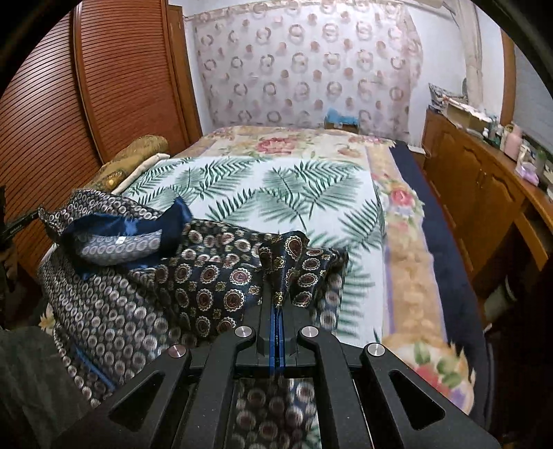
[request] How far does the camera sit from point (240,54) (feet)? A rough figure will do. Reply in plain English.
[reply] Point (240,54) appears at a camera distance of 5ft.
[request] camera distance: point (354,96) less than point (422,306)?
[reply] No.
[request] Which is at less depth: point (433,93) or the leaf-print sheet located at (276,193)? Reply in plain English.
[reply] In the comparison between point (433,93) and the leaf-print sheet located at (276,193), the closer to the camera is the leaf-print sheet located at (276,193).
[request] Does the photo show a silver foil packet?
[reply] No.
